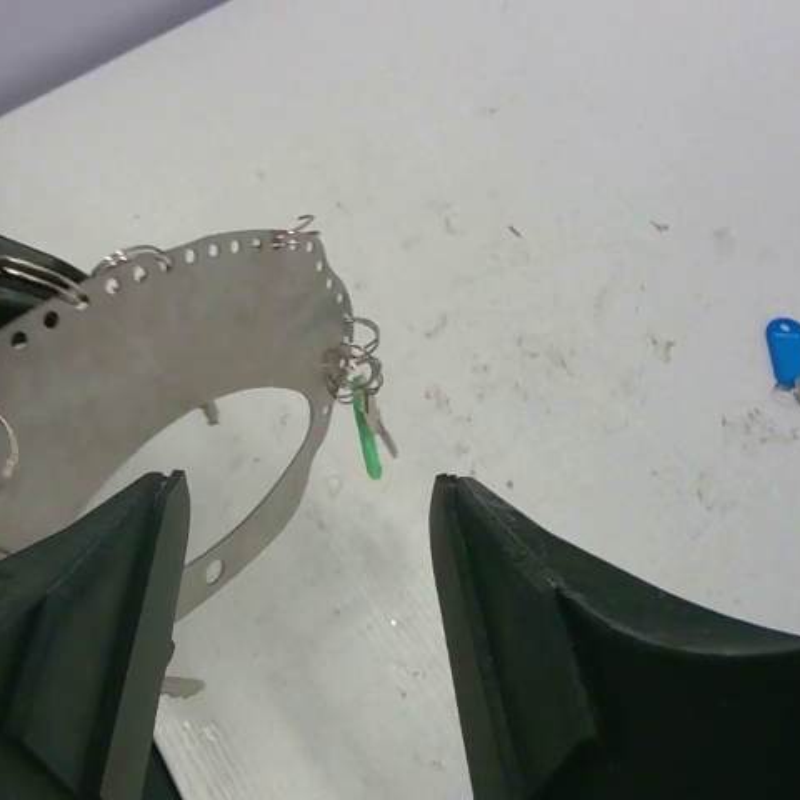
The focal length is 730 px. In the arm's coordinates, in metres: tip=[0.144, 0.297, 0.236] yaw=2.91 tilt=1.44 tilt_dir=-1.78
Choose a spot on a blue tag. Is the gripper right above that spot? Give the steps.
Blue tag: pixel (790, 345)
Where the gripper would land: (389, 696)
Offset right in the picture ≈ 0.237 m
Offset up in the picture ≈ 0.179 m
Picture right, in the arm's axes = (cos(yaw), sin(yaw)) = (cos(2.91), sin(2.91)) = (-0.973, 0.230)
Picture up, in the arm's axes = (-sin(yaw), cos(yaw)) = (-0.230, -0.973)
Move = offset right * picture right + offset up * picture up = 0.237 * (-0.973, 0.230) + 0.179 * (-0.230, -0.973) = (-0.272, -0.120) m
Target = tip + move = (0.144, 0.297) + (-0.272, -0.120) = (-0.128, 0.177) m
Length of the move = sqrt((-0.272)^2 + (-0.120)^2) = 0.297 m
Lined up (within 0.02 m)? 0.297 >= 0.02, so no
